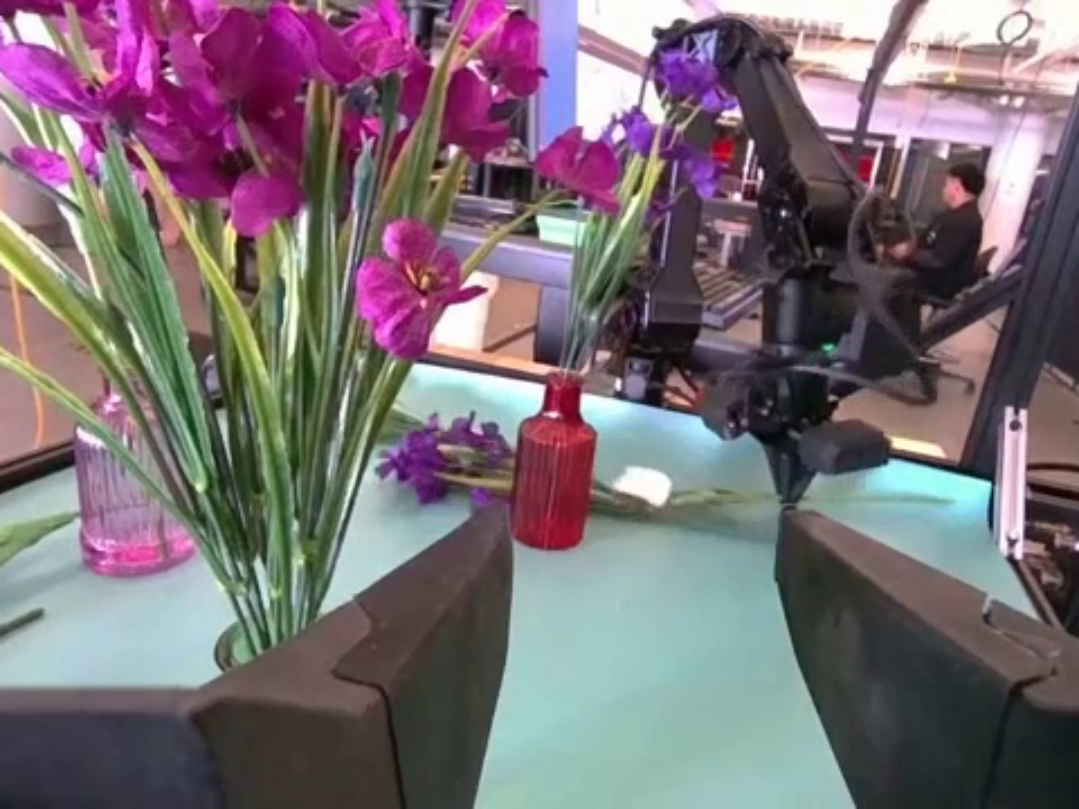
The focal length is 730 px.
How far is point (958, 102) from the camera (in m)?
4.06
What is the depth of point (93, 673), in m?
0.37
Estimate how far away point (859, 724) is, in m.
0.08
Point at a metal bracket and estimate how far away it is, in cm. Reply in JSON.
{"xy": [1010, 484], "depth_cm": 66.5}
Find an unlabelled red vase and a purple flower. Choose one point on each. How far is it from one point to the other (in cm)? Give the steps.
Unlabelled red vase: pixel (556, 434), depth ≈ 52.2 cm
Purple flower: pixel (410, 282), depth ≈ 19.2 cm
Gap in the image plane ≈ 5.7 cm
Depth gap = 52.2 - 19.2 = 33.0 cm
Total distance = √(gap in the image plane² + depth gap²) = √(5.7² + 33.0²) = 33.5 cm
